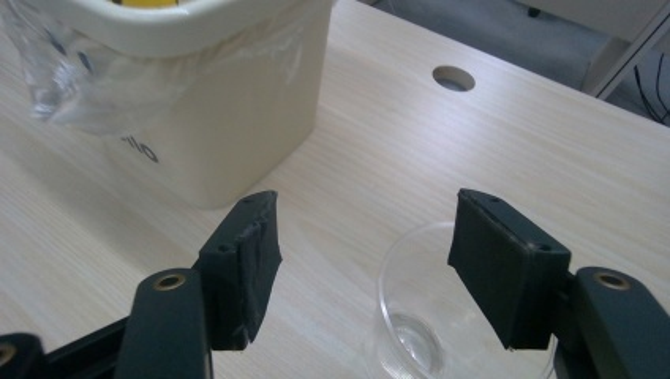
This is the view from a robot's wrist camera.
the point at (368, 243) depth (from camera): 24.9 centimetres
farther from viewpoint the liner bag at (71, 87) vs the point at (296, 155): the point at (296, 155)
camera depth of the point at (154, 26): 13.3 centimetres
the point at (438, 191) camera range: 28.4 centimetres
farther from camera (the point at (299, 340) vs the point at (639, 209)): the point at (639, 209)
